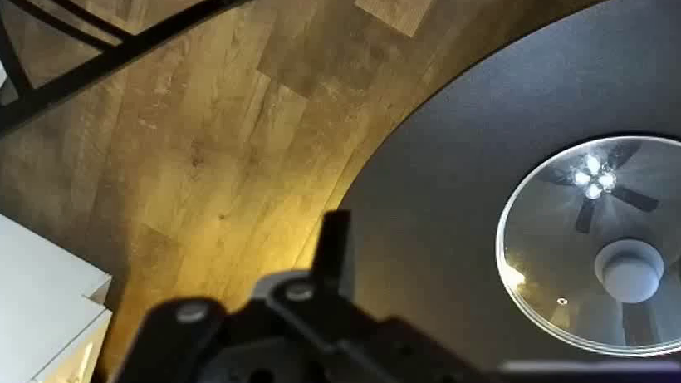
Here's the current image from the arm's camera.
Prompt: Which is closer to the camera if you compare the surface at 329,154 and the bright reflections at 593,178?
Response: bright reflections at 593,178

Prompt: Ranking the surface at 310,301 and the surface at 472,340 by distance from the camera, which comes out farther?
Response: surface at 472,340

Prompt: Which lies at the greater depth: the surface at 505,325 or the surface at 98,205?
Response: surface at 98,205

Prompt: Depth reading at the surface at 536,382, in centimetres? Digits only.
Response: 9.3

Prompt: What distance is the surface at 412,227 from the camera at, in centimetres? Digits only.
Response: 68.9

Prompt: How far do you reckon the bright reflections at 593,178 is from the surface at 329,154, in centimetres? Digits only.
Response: 106.2

